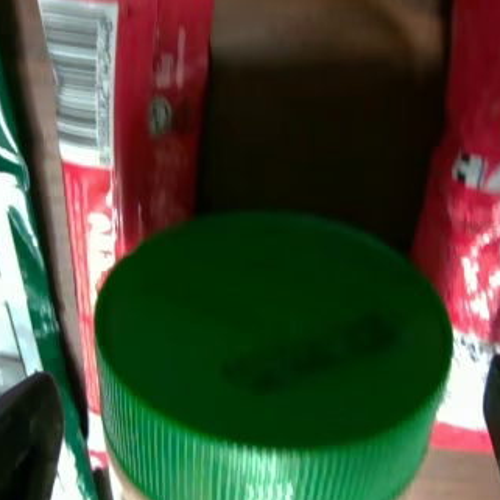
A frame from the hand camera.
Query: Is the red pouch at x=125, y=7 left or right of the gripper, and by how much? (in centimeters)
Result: left 2.6 centimeters
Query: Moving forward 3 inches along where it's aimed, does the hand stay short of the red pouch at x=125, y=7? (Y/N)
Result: N
